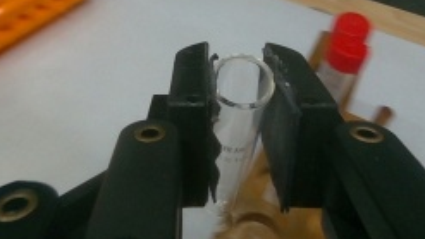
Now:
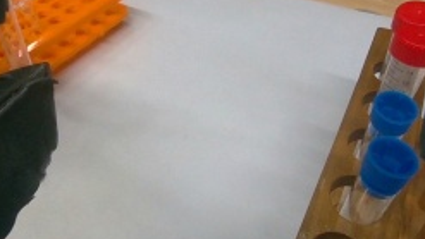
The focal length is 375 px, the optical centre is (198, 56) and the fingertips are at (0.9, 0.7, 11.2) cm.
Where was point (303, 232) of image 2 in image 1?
[233, 211]
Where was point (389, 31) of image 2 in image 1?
[329, 36]
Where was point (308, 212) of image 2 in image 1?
[238, 194]
